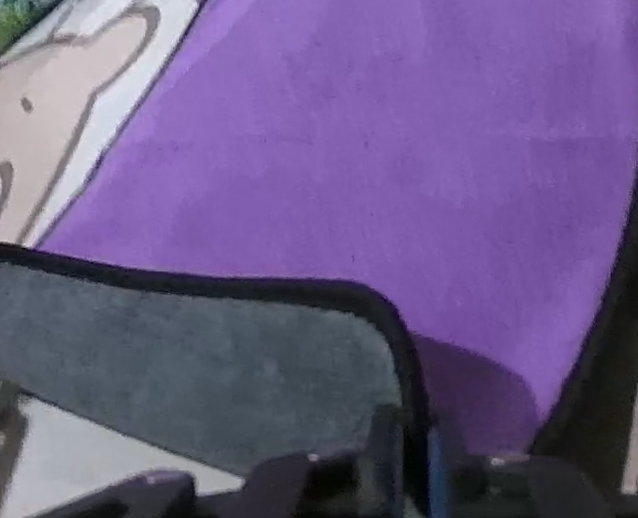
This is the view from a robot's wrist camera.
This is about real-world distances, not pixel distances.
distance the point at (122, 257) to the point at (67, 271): 7 centimetres
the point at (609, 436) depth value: 18 centimetres
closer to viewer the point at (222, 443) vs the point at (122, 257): The point at (222, 443)
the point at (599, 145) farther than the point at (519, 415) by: 4 centimetres
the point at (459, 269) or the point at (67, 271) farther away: The point at (67, 271)
